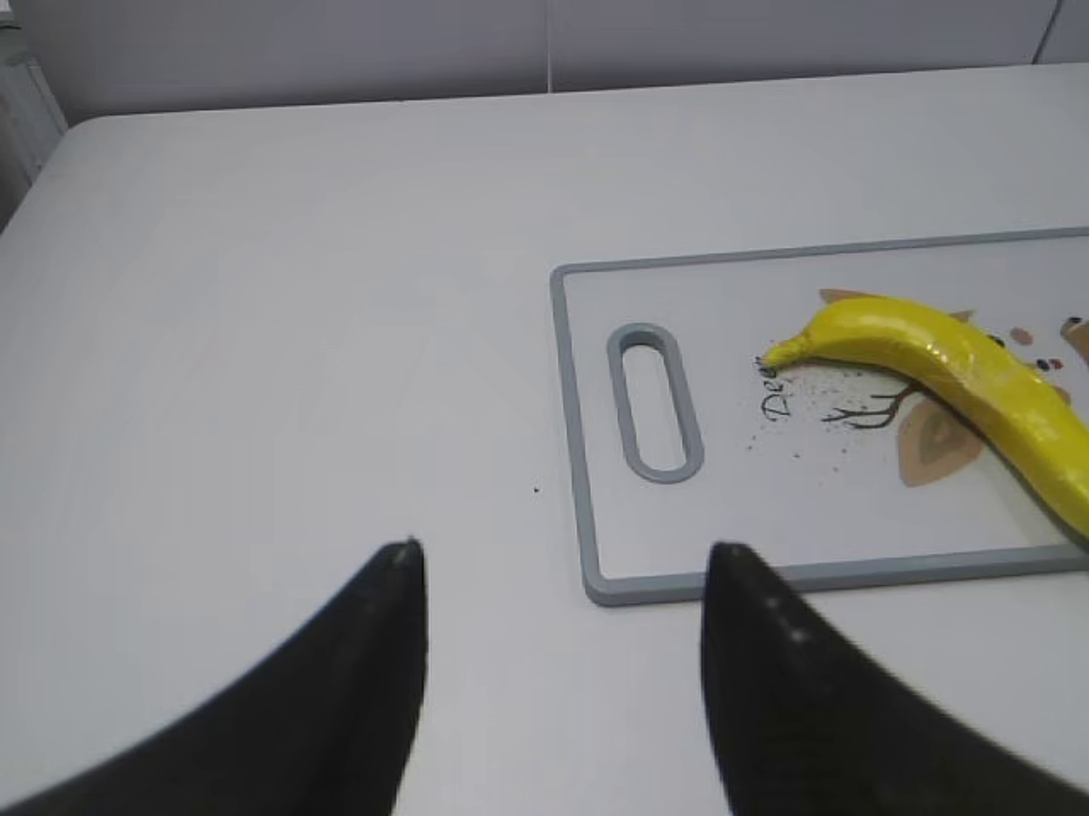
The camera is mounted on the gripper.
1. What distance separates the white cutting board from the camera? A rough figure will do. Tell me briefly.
The white cutting board is at a depth of 41 centimetres.
